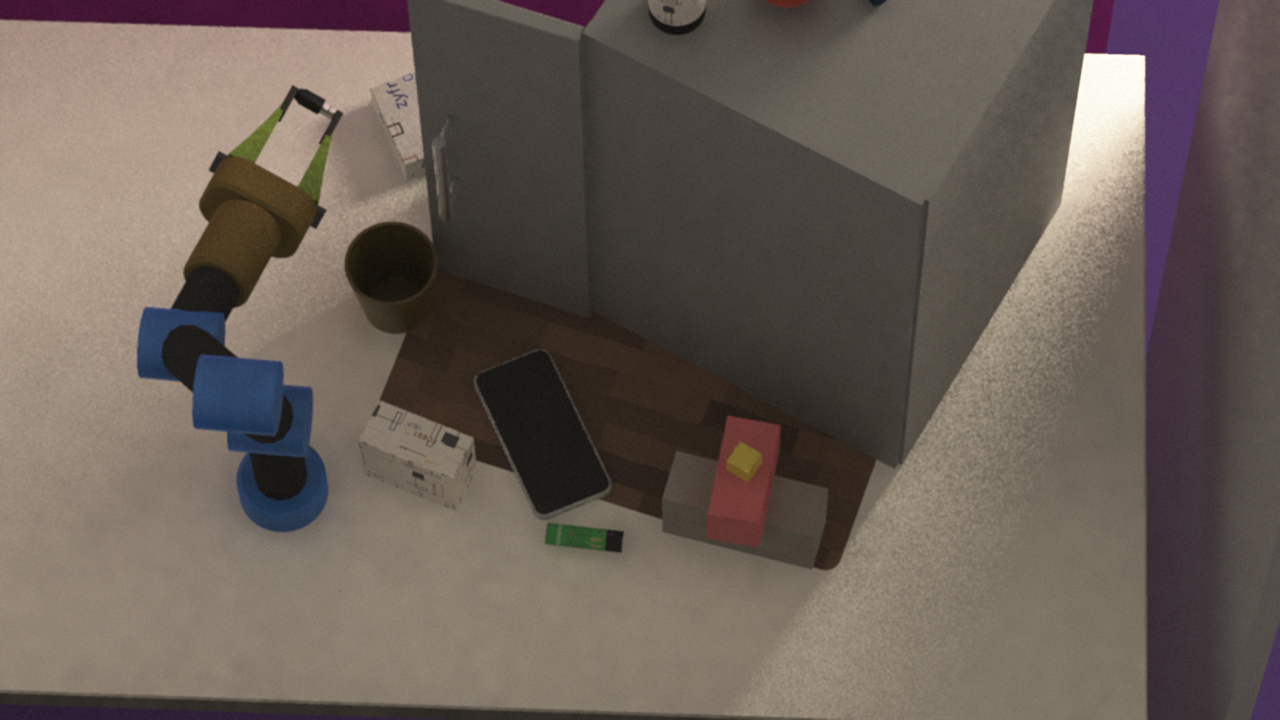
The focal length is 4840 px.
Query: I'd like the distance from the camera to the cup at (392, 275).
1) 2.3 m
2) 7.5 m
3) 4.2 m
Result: 3
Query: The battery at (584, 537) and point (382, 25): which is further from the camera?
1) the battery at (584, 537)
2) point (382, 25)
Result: 2
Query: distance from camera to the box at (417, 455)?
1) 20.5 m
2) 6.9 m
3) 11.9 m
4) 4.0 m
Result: 4
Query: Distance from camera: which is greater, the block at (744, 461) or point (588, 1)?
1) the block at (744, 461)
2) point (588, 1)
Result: 2
